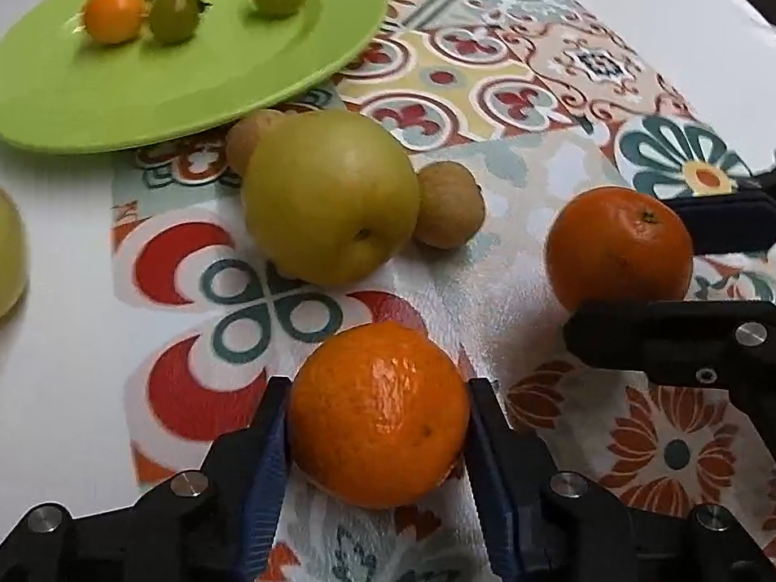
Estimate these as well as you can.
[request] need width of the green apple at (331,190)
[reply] 46 mm
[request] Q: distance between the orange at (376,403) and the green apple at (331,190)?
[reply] 54 mm
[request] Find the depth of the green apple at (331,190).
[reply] 122 mm
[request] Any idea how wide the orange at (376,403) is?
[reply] 38 mm
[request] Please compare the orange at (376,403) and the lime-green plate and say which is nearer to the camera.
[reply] The orange
